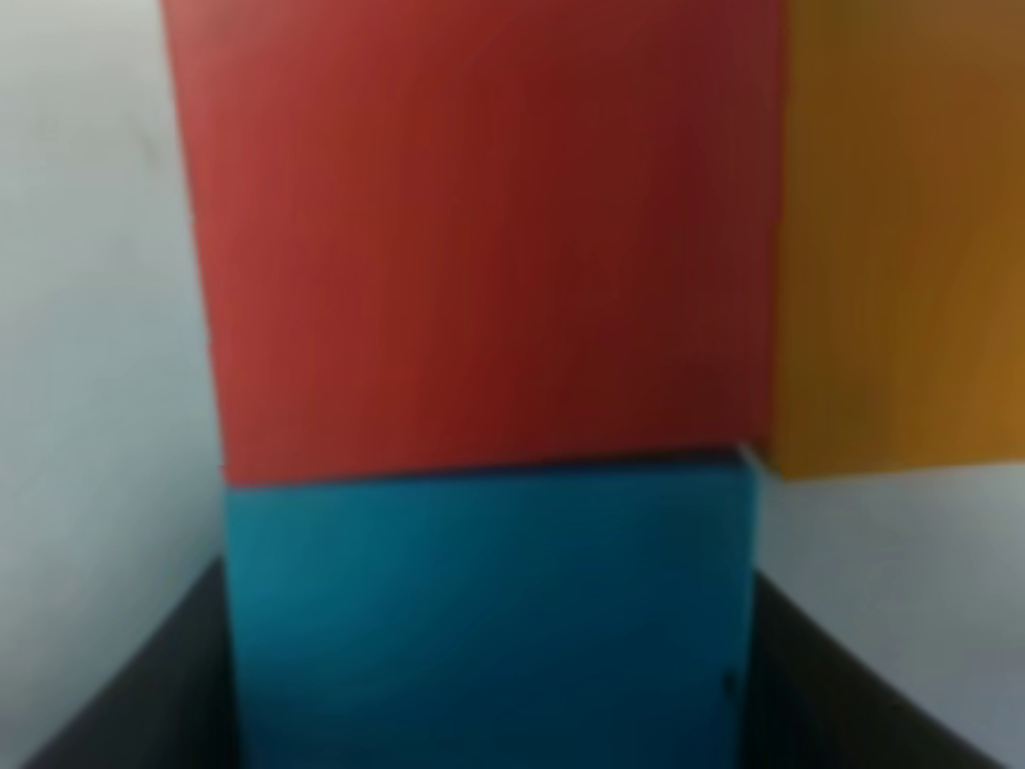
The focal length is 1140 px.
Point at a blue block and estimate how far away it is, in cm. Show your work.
Pixel: (483, 608)
Endpoints: (228, 610), (750, 610)
Size in the image = 750 - 228 = 522 px
Physical size ~ 4.3 cm
Depth = focal length * physical size / size in the image = 1140 * 4.3 / 522 = 9.4 cm
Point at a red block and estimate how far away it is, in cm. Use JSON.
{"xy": [475, 173], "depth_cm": 8.5}
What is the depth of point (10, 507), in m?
0.119
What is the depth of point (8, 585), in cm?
12.2
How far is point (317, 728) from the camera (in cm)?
9.8
